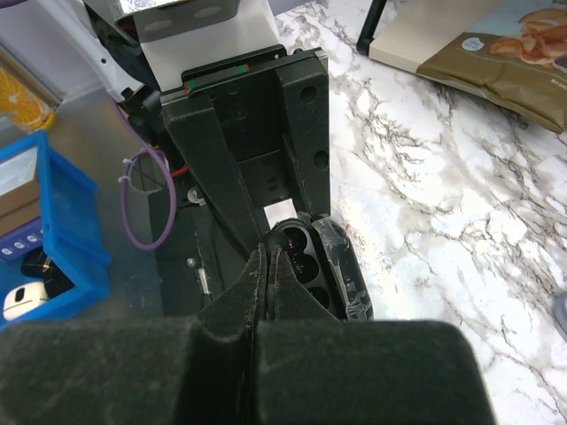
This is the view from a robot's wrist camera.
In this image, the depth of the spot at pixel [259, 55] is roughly 15.6 centimeters.
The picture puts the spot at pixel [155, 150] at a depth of 48.3 centimeters.
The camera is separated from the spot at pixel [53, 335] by 3.3 centimeters.
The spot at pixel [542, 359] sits 32.7 centimeters from the camera.
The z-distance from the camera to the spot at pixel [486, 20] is 48.6 centimeters.
